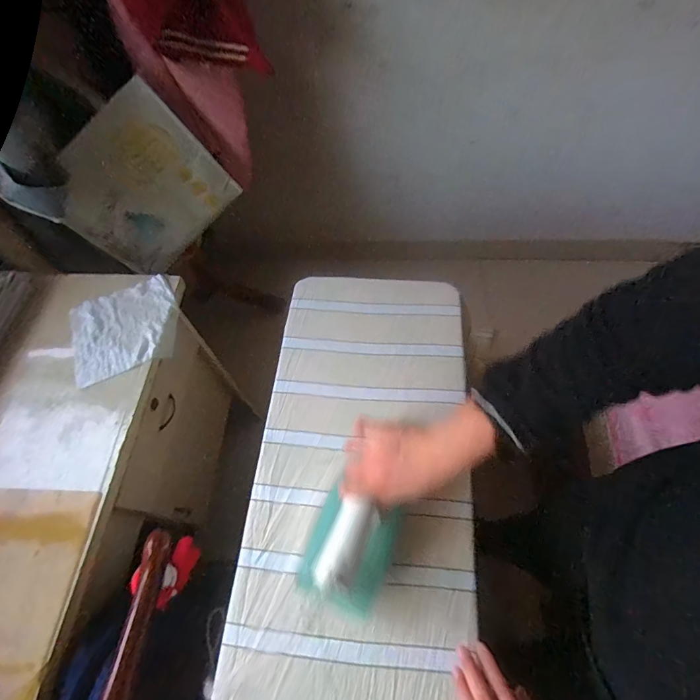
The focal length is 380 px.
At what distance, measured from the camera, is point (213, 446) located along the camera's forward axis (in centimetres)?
92.1

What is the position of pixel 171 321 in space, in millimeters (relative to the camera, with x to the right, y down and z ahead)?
(-314, -51, 675)

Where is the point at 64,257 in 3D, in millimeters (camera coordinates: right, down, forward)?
(-600, -194, 806)

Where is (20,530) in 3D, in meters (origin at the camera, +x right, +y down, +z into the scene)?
(-0.433, 0.237, 0.504)

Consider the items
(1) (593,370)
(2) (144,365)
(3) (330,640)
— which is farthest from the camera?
(2) (144,365)

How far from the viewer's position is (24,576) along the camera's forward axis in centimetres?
48.2

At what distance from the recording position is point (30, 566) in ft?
1.60

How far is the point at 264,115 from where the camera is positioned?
88.4 cm

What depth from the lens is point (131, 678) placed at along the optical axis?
440 millimetres

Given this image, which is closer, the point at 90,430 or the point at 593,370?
the point at 593,370

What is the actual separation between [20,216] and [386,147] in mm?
808

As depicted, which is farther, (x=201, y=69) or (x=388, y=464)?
(x=201, y=69)

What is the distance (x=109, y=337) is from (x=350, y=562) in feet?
1.76

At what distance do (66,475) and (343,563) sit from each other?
1.400 feet

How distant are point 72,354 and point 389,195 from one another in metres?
0.88

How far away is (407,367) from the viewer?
62.2 cm

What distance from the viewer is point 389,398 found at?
1.965 feet

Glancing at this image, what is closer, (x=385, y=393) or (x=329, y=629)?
(x=329, y=629)

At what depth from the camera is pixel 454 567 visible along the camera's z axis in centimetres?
49.1

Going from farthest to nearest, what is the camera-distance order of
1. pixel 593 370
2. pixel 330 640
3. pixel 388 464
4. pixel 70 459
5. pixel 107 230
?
pixel 107 230
pixel 70 459
pixel 330 640
pixel 388 464
pixel 593 370

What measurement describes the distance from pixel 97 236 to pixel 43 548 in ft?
2.04

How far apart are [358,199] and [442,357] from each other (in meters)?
0.71

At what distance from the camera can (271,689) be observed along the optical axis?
440mm
